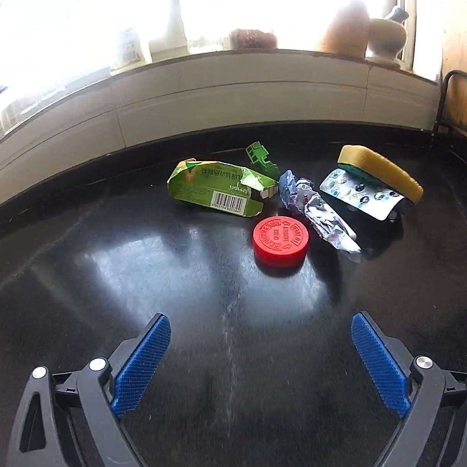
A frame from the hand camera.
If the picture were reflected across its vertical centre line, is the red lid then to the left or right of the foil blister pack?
Right.
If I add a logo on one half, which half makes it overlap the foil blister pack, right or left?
Right.
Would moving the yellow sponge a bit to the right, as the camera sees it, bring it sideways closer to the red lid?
No.
